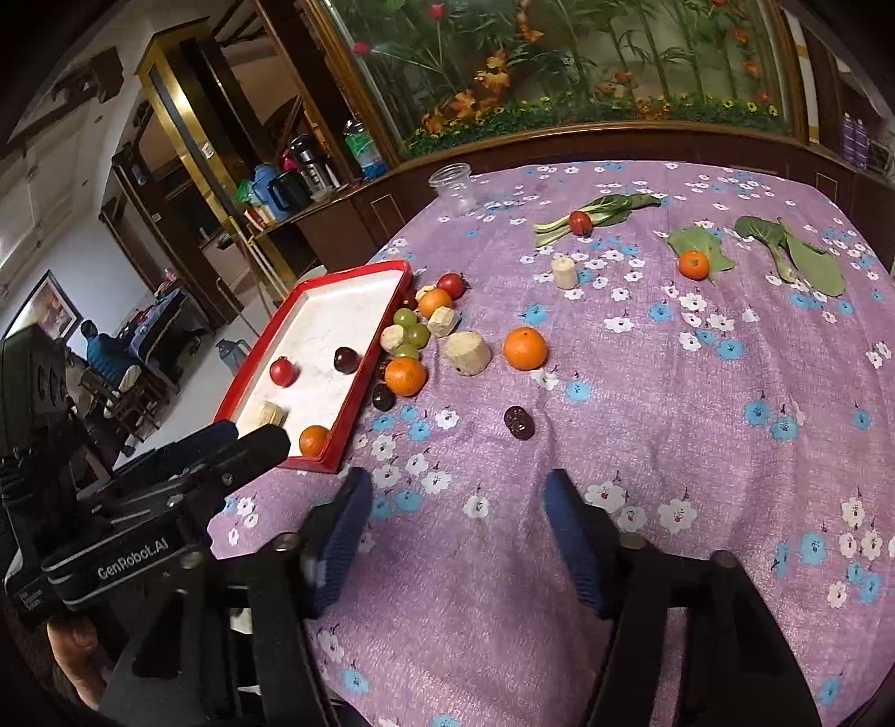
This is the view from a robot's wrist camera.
If the red tomato seen at 579,223 is handed over to where the small dark fruit seen at 346,359 sits, which way does it travel in the image, right or left?
A: left
B: right
Answer: A
If fog creeps into the image from the top edge, which of the small dark fruit seen at 346,359 or the leaf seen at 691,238 is swallowed first?
A: the small dark fruit
B: the leaf
Answer: B
If I put my fingers on the right side of the orange seen at 523,344, from the camera's view, are they between the orange seen at 523,344 and the small dark fruit seen at 346,359?
A: yes
B: no
Answer: B
Pushing the leaf from its left side in the image, would it travel toward the edge or the middle of the photo?
A: the edge
B: the middle
Answer: A
If the leaf were pushed toward the left edge of the photo, would it get horizontally farther from the orange seen at 523,344?
A: yes
B: no
Answer: B
If your eyes travel down the frame, which of the small dark fruit seen at 346,359 or the red tomato seen at 579,223 is the final one they meet?
A: the red tomato
B: the small dark fruit
Answer: B
